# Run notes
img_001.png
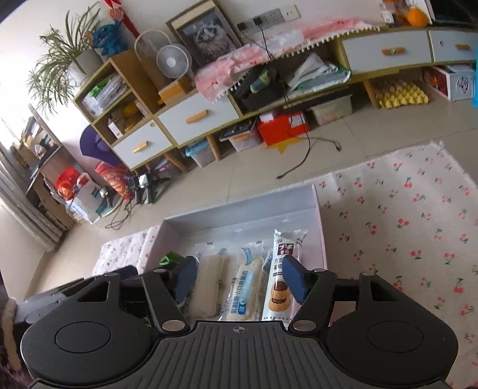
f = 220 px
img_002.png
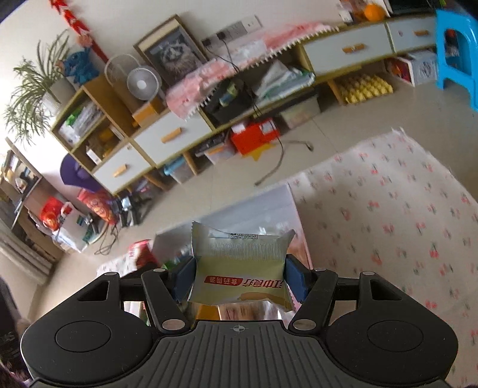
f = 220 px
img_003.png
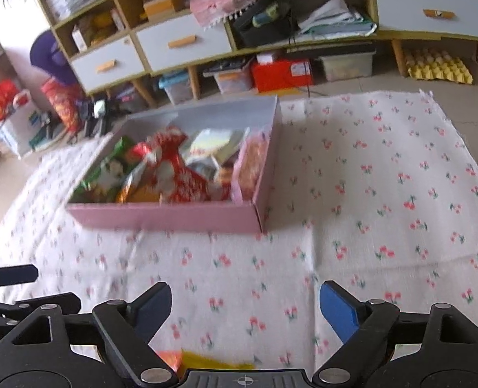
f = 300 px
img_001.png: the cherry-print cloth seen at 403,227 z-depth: 0.212 m.
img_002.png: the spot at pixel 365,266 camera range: 0.223 m.
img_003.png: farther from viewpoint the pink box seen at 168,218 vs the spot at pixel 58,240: The spot at pixel 58,240.
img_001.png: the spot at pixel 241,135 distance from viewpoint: 1.057 m.
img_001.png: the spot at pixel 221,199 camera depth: 0.973 m.
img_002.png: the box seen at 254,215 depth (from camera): 0.348 m.
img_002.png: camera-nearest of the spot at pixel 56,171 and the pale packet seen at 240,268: The pale packet seen at 240,268.
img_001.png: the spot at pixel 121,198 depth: 1.528 m.
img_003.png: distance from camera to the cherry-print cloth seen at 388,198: 0.281 m.
